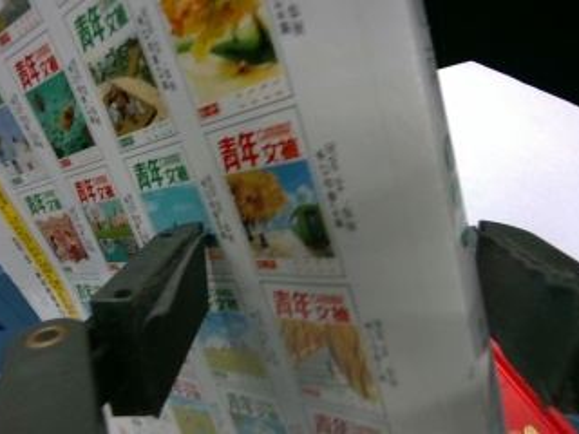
What's the camera's distance to the spot at (116, 46)? Roughly is fine. Tell me briefly.
Answer:
It's 11 cm away.
What's the camera's distance to the spot at (346, 326)? Roughly is fine. Tell me briefly.
Answer:
It's 10 cm away.
What's the camera's distance to the spot at (301, 105)? Roughly is fine. Tell me briefly.
Answer:
It's 9 cm away.
